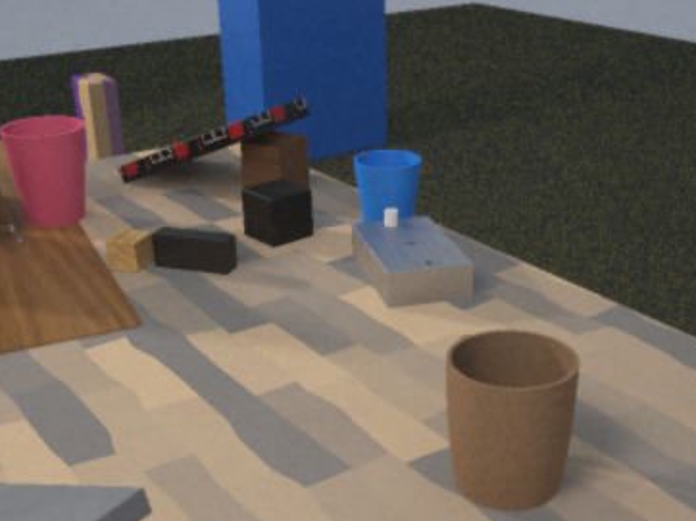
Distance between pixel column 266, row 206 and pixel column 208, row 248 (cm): 8.5
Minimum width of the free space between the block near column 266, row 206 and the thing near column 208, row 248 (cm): 5.6
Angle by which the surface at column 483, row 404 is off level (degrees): 89
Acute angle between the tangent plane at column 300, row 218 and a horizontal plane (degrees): 90
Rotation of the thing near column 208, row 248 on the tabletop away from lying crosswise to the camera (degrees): 20
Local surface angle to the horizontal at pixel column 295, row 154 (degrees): 89
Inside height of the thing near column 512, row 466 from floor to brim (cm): 8.3
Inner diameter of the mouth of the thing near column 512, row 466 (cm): 7.3
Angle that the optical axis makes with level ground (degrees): 22
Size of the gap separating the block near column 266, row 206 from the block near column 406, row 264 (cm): 6.8
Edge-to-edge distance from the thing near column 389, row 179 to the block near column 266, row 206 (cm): 4.6
